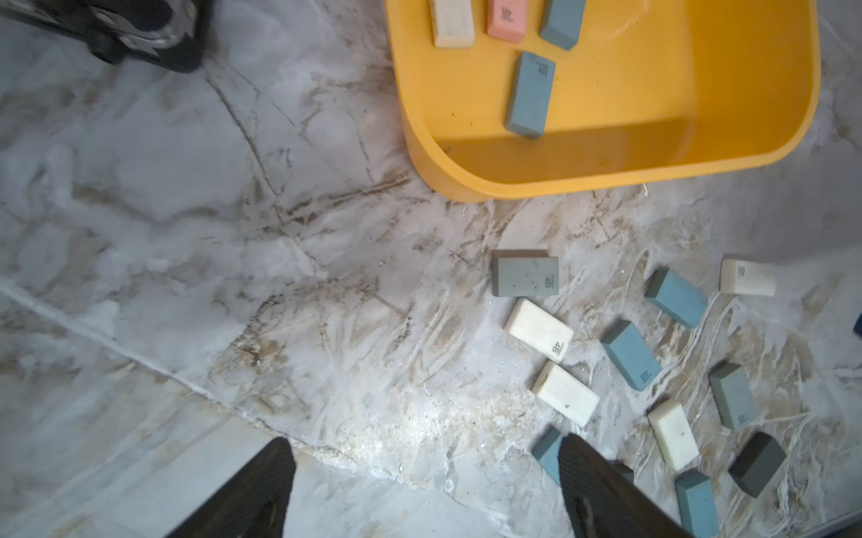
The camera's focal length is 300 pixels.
Where does the yellow box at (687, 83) sit relative to the end effector, in its frame, along all three axes?
Answer:
Move 19.2 cm to the right, 10.8 cm up and 19.8 cm forward.
The pale blue eraser at (534, 70), left or right of the fingertips, and how much?
Answer:
It's 6.8 cm to the right.
How far left or right should I steer the arm to line up with the white eraser at (531, 323)?
Answer:
7.0 cm to the right, roughly.
What is the remaining forward travel for the fingers to reach the white eraser at (531, 323)?
Answer:
About 10.5 cm, forward only.
The pale blue eraser at (534, 70): how far in front of the fingers, along the direction the hand points?
Answer:
Around 16.4 cm forward.
